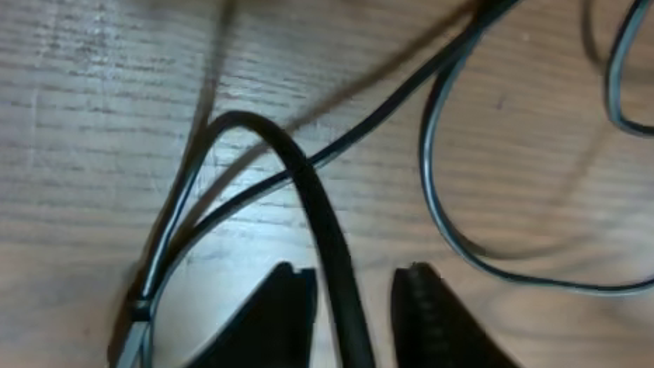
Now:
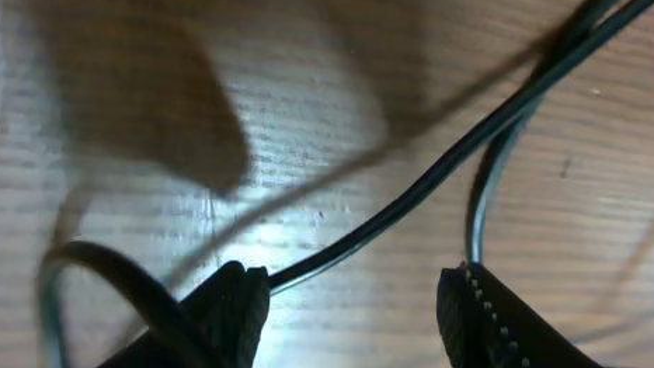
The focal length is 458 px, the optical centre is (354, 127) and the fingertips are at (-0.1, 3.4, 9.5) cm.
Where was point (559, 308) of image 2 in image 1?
[500, 226]
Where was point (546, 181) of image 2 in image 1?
[484, 113]
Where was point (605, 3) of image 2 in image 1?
out of view
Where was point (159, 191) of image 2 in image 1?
[170, 99]
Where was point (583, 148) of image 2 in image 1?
[515, 85]
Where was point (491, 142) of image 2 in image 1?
[439, 74]
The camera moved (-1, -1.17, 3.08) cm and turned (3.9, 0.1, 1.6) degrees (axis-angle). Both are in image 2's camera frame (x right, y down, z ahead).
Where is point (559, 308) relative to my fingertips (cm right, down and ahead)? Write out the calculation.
In image 1: (500, 226)
Lens distortion: small
Without the rotation = (500, 226) rotated by (-3.9, -0.1, -1.6) degrees = (505, 255)
Parallax in x = 505 - 559 = -54 px
Pixels from centre = 505 - 354 = 151 px
Depth = (focal length * move right - pixels from centre * move ahead) / parallax = (458 * (-1) - 151 * 3.08) / (-54) = (-458 - 465.08) / (-54) = -923.08 / (-54) = 17.1 cm
Right of the camera = (x - centre x) * depth / focal length = (559 - 354) * 17.1 / 458 = 7.7 cm
Down from the camera = (y - centre y) * depth / focal length = (308 - 127) * 17.1 / 458 = 6.8 cm
From the fingertips = (right, down, depth) - fingertips = (7.7, 6.8, 17.1) - (-0.1, 3.4, 9.5) = (7.8, 3.4, 7.6) cm
Between the fingers? no
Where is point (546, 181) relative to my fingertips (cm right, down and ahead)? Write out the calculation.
In image 1: (484, 113)
Lens distortion: small
Without the rotation = (484, 113) rotated by (-3.9, -0.1, -1.6) degrees = (483, 141)
Parallax in x = 483 - 546 = -63 px
Pixels from centre = 483 - 354 = 129 px
Depth = (focal length * move right - pixels from centre * move ahead) / parallax = (458 * (-1) - 129 * 3.08) / (-63) = (-458 - 397.32) / (-63) = -855.32 / (-63) = 13.6 cm
Right of the camera = (x - centre x) * depth / focal length = (546 - 354) * 13.6 / 458 = 5.7 cm
Down from the camera = (y - centre y) * depth / focal length = (181 - 127) * 13.6 / 458 = 1.6 cm
From the fingertips = (right, down, depth) - fingertips = (5.7, 1.6, 13.6) - (-0.1, 3.4, 9.5) = (5.8, -1.8, 4.1) cm
Between the fingers? no
